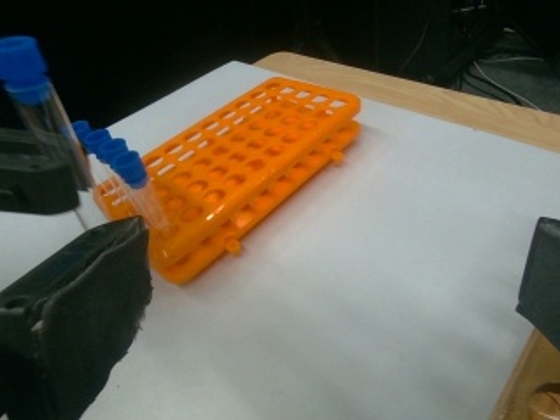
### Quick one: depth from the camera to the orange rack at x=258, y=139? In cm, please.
Approximately 34.3 centimetres.

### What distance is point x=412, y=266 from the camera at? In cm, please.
Approximately 27.1 centimetres.

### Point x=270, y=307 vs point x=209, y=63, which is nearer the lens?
Point x=270, y=307.

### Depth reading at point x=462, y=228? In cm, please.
Approximately 28.7 centimetres.

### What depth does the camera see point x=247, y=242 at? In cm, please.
Approximately 32.0 centimetres.

